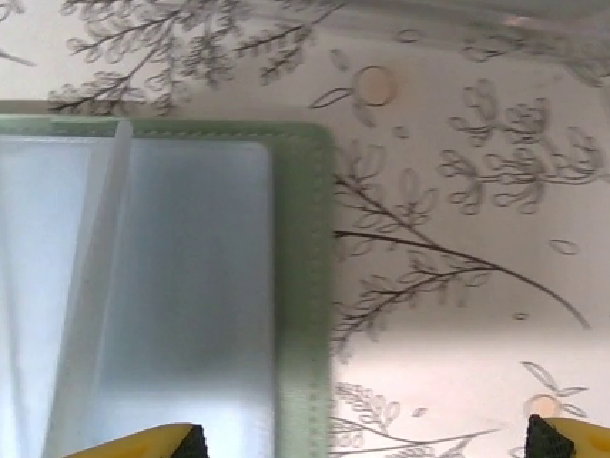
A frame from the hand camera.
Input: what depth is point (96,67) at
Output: Approx. 12 centimetres.
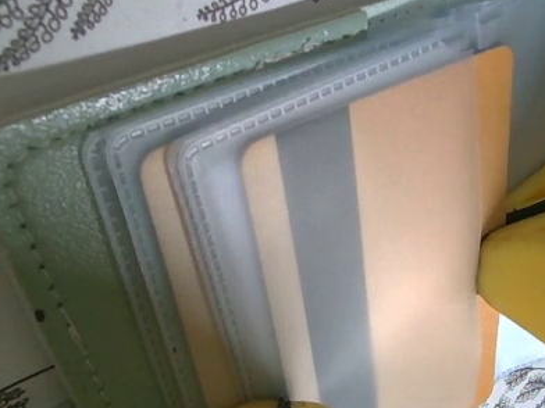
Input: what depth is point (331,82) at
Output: Approx. 8 centimetres.
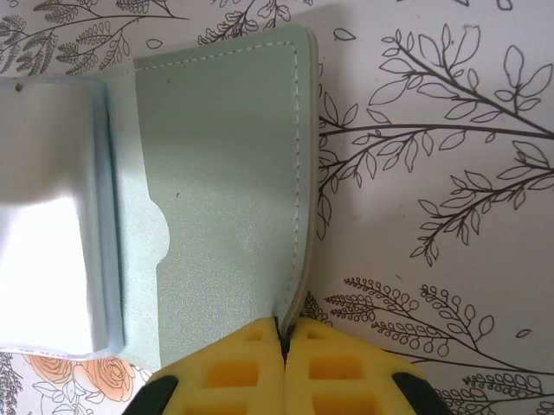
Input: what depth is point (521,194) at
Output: Approx. 7 centimetres.
